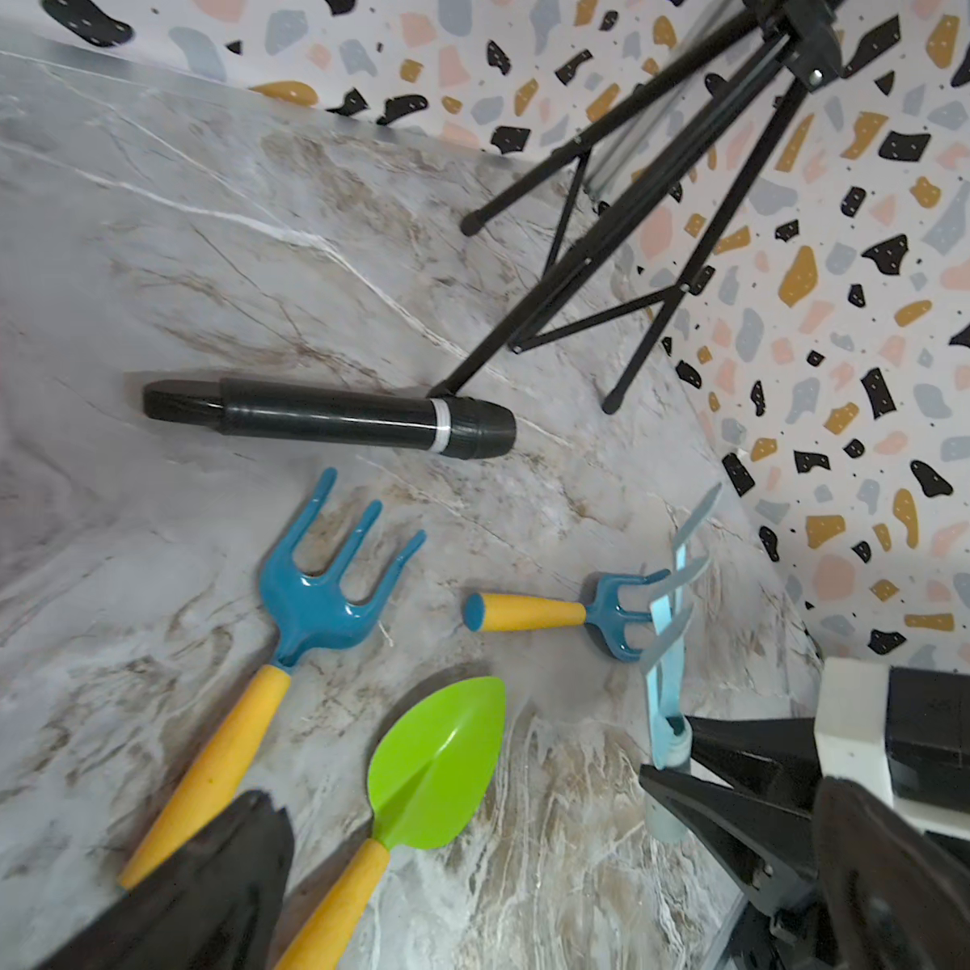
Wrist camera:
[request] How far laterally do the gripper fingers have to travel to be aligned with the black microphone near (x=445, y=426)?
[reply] Left by 3.0 in.
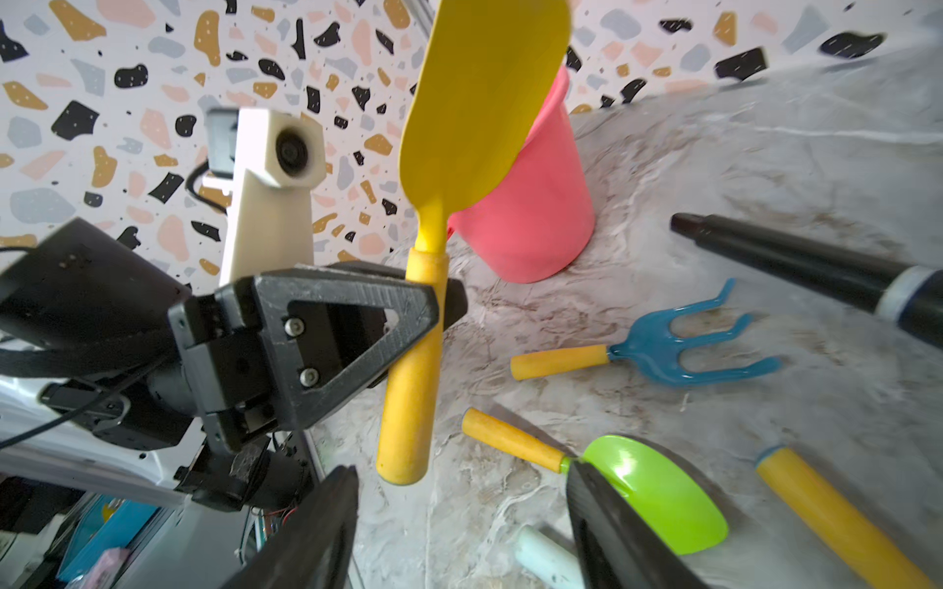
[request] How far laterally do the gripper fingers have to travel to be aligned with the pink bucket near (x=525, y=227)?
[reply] Right by 2.6 in.
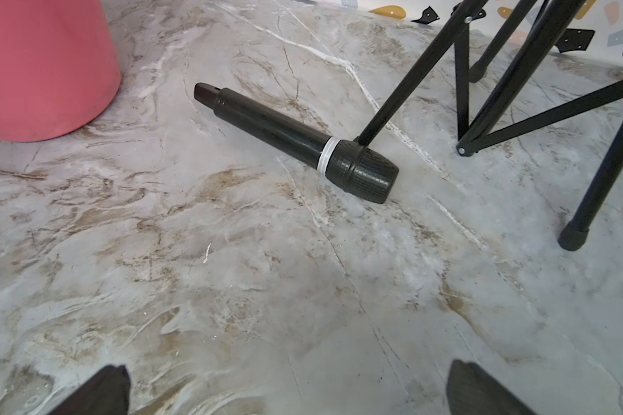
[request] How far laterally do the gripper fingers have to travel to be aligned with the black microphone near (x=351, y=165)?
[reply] Right by 2.0 in.
